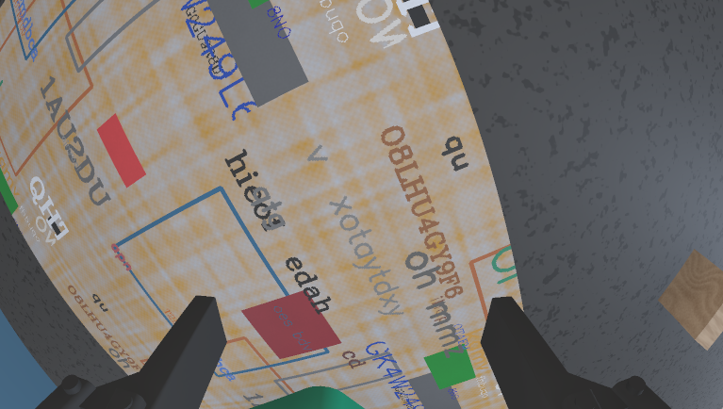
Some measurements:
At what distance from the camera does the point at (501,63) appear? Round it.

The depth is 0.10 metres.

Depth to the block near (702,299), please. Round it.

Close to 0.11 metres.

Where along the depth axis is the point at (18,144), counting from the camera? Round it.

0.10 metres or so.

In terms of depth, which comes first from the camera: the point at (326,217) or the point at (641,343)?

the point at (326,217)

